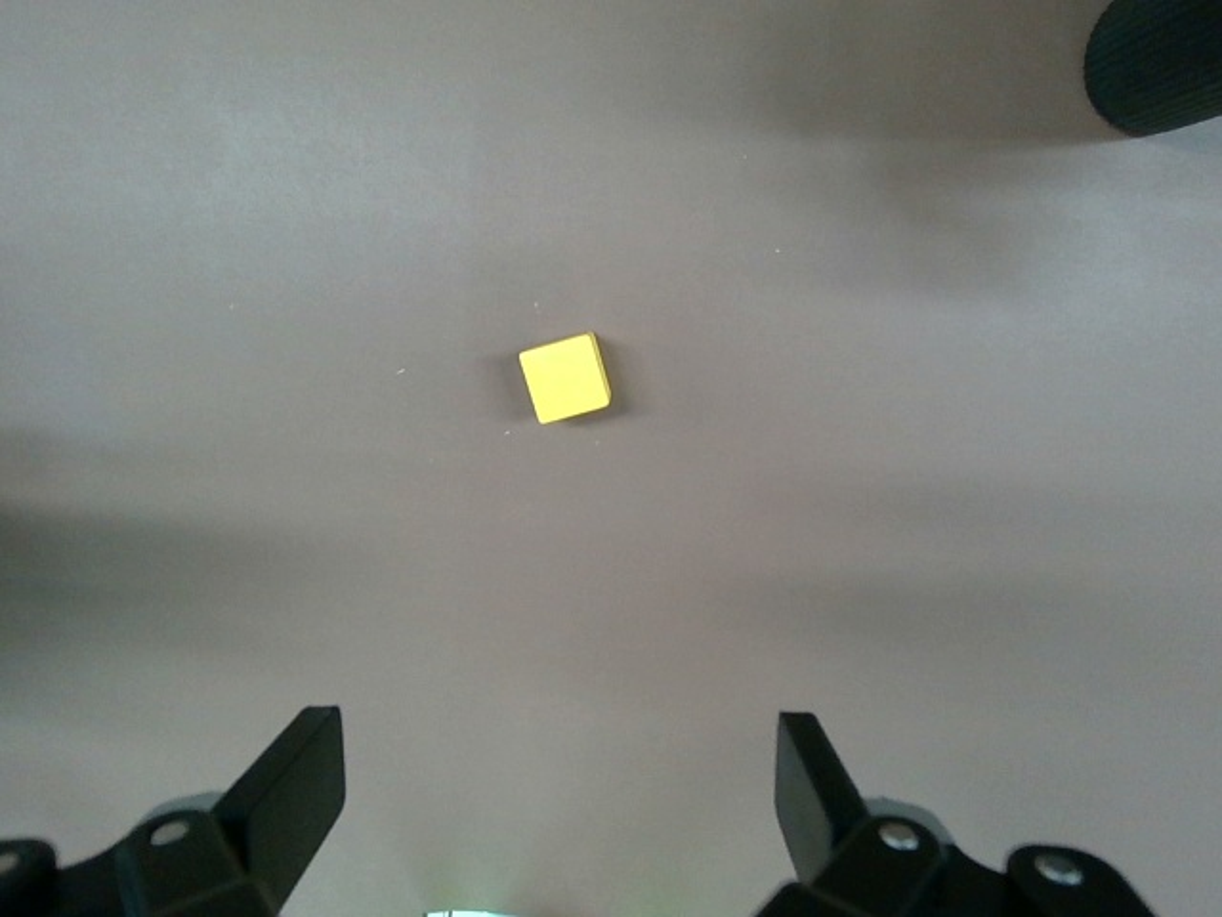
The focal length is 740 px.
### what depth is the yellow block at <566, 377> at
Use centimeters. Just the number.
49.2

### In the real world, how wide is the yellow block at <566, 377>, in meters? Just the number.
0.051

